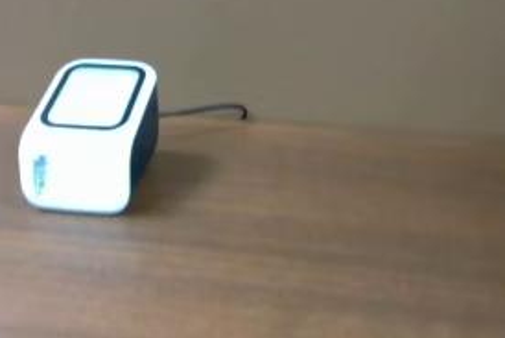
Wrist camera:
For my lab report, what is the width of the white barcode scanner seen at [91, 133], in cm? approx. 10.4 centimeters
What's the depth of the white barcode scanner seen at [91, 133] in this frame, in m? approx. 0.456 meters
